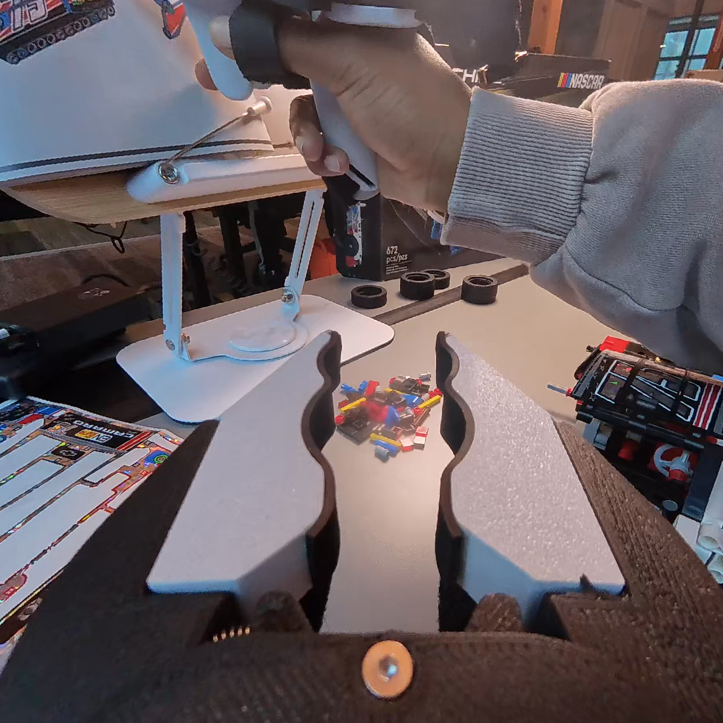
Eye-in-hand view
please estimate depth for the loose pcs at x=385, y=410
(Unit: m) Just the number.
=> 0.317
Given the point at x=290, y=320 and the point at x=496, y=172, return the one farther from the camera.
=> point at x=290, y=320
I need the depth offset of the point at x=702, y=26 relative to the point at x=268, y=42, please. (Unit: m) Just the number.
=> 4.630
depth from camera for the point at x=217, y=140
(Unit: m) Just the number.
=> 0.270
From this vantage point, how far off is the point at x=672, y=509, in m? Just the number.
=> 0.180
Camera-to-point at x=624, y=205 range, in m? Just the number.
=> 0.180
